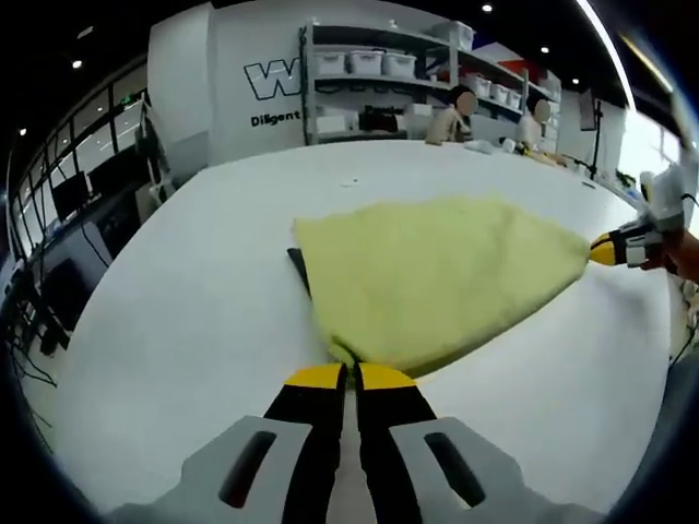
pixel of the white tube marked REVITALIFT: white tube marked REVITALIFT not visible
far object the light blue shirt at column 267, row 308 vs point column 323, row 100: can't see any light blue shirt
pixel of the yellow garment: column 437, row 278
